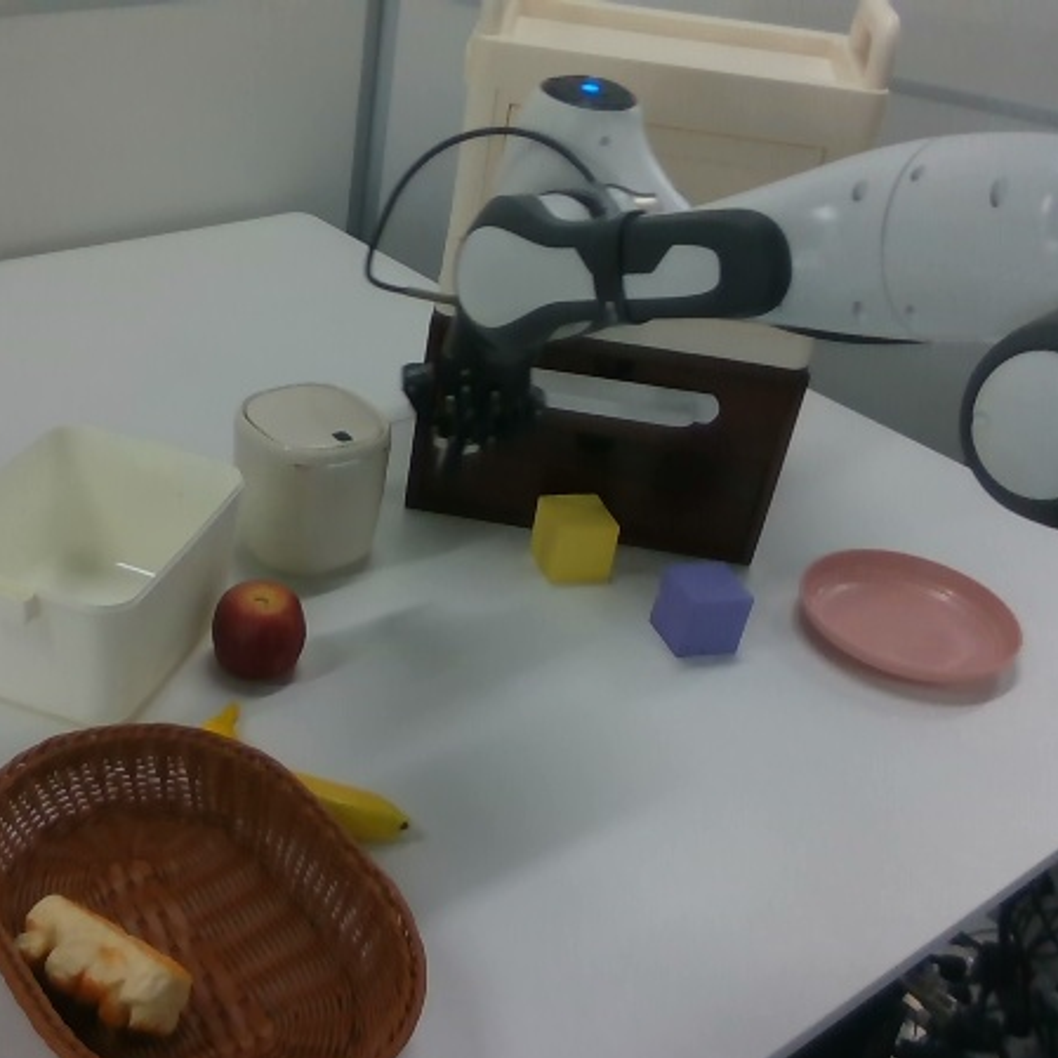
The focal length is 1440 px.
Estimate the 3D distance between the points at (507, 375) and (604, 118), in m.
0.226
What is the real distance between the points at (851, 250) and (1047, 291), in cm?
10.6
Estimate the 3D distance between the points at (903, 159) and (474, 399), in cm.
46.3
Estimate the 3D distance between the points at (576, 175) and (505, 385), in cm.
21.6
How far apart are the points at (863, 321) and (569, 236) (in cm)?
18.7
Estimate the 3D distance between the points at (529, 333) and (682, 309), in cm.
12.6
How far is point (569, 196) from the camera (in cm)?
95.1
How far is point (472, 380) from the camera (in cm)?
116.9
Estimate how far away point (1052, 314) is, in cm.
71.2
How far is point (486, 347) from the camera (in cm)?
111.5
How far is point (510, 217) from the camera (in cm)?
92.5
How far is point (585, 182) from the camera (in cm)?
99.7
